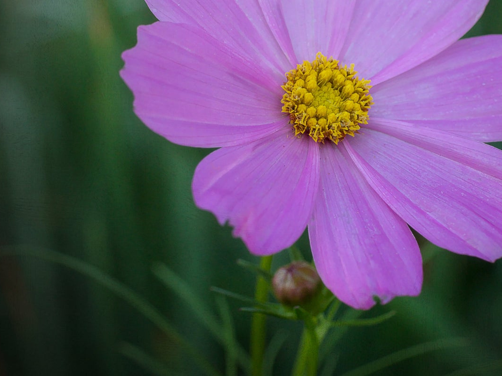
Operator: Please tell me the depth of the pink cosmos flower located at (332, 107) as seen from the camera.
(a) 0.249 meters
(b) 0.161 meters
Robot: (b)
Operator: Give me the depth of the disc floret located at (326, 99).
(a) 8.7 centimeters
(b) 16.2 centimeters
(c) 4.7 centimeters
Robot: (b)
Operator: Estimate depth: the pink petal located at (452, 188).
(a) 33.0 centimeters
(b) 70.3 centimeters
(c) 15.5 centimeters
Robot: (c)
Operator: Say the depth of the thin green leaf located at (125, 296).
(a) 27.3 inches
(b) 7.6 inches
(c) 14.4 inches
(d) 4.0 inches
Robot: (b)
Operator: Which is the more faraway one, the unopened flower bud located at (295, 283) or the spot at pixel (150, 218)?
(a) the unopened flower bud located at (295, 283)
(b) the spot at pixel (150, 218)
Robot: (b)
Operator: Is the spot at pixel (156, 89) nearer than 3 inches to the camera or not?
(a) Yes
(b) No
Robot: (b)
